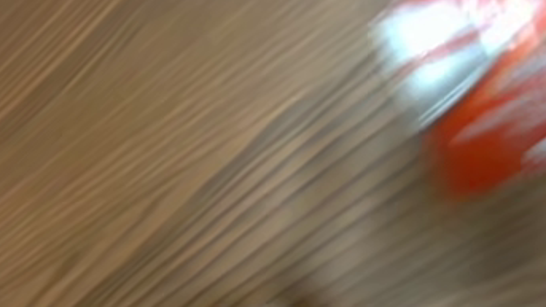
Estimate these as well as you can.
[request] what is distance of point [370, 268] to the camera
I need it in metres. Answer in JSON.
[reply] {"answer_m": 0.260}
[request] Is point [10, 258] more distant from the camera than 0.2m? Answer in JSON.
[reply] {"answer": true}
[request] What is the depth value of point [212, 86]? I need it in metres. Answer in JSON.
[reply] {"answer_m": 0.277}
